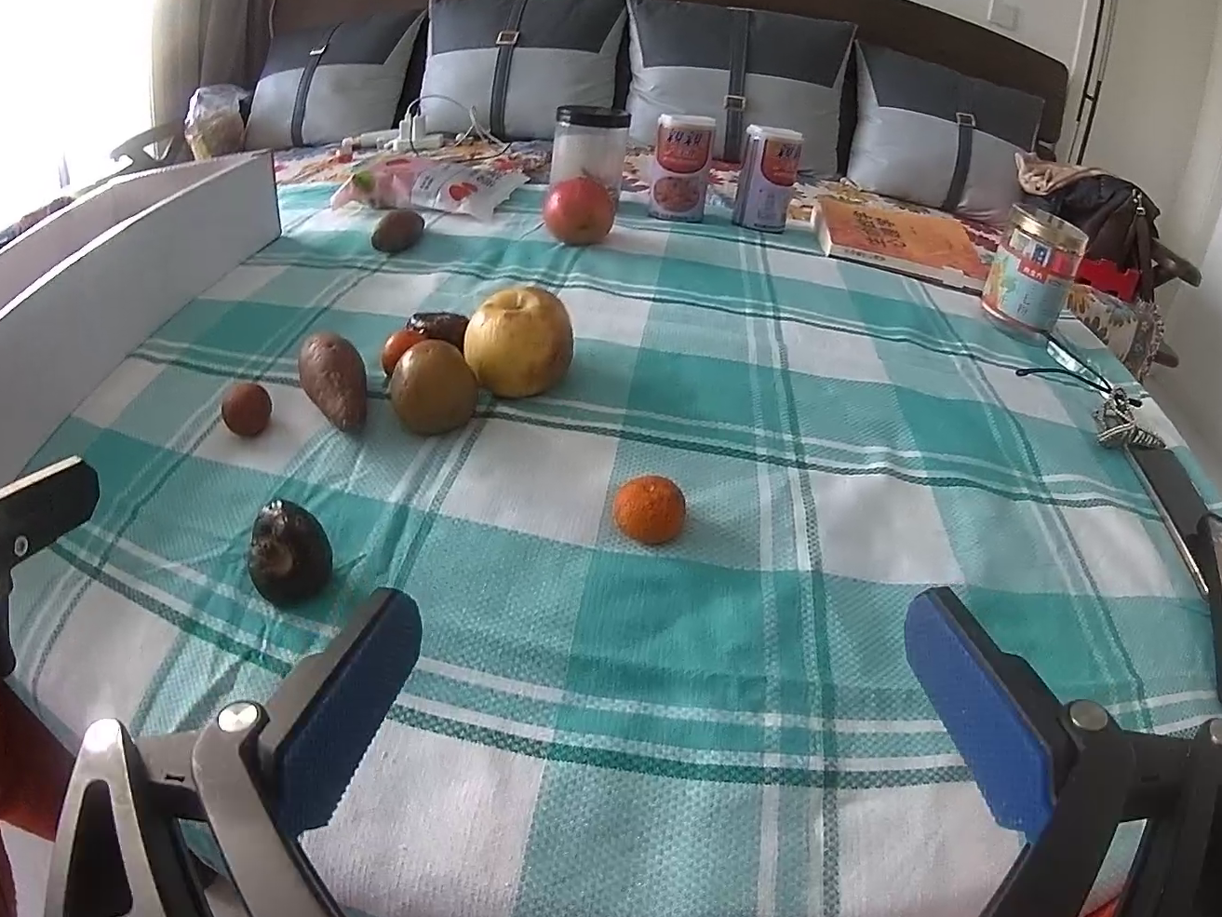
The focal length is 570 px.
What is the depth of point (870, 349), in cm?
42.3
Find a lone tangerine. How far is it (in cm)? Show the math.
Pixel: (649, 509)
Endpoints: (611, 510), (687, 510)
Span in pixels = 687 − 611 = 76 px
Real span ≈ 3.3 cm
Depth = focal length × real span / span in pixels = 570 × 3.3 / 76 = 24.8 cm
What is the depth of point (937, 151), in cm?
120.3
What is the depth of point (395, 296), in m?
0.413
